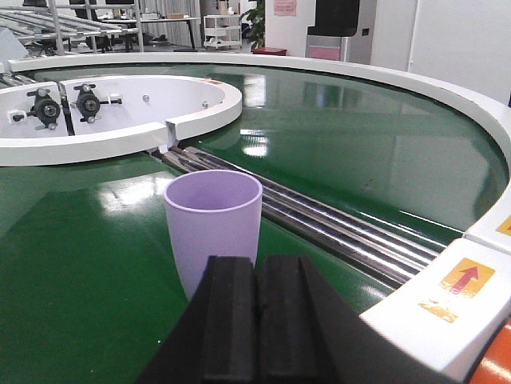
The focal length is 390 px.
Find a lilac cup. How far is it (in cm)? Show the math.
Pixel: (211, 224)
Endpoints: (170, 239), (259, 224)
Apparent span = √((259 - 170)² + (239 - 224)²) = 90 px
Real span ≈ 7.0 cm
Depth = focal length · real span / apparent span = 390 · 7.0 / 90 = 30.3 cm
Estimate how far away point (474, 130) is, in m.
0.768
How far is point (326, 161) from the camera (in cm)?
63.4
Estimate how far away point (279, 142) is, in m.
0.723
